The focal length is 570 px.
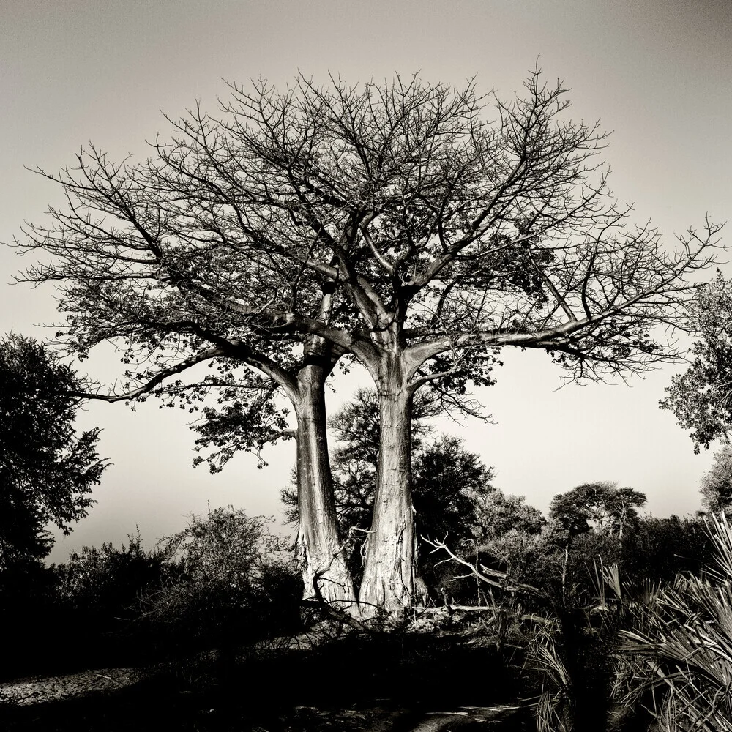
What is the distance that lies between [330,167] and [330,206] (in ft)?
2.64

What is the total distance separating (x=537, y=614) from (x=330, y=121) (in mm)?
8875

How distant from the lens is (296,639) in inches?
307

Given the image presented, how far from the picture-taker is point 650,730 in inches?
144

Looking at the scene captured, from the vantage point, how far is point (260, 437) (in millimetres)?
13680

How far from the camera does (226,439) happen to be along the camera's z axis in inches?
534

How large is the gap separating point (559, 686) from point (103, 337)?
9.90m

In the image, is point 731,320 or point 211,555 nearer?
point 211,555

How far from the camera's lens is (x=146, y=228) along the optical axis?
1038 centimetres

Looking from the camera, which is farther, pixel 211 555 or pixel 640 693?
pixel 211 555

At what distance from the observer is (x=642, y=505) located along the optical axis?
32.1m

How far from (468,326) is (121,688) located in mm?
7821

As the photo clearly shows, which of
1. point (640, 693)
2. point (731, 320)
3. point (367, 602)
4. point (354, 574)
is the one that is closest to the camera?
point (640, 693)

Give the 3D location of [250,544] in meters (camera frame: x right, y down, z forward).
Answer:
(-2.29, 3.54, 11.23)

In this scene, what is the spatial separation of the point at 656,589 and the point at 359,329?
7.82m

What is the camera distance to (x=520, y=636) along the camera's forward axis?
4414mm

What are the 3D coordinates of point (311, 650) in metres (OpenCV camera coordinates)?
(-0.73, 3.82, 7.61)

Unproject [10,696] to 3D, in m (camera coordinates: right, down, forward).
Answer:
(-3.81, 3.54, 6.07)

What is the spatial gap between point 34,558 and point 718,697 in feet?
46.5

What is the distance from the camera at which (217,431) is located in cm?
1345

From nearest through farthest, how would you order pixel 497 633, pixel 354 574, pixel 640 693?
1. pixel 640 693
2. pixel 497 633
3. pixel 354 574

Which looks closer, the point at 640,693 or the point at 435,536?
the point at 640,693

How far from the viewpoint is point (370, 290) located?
38.0 ft
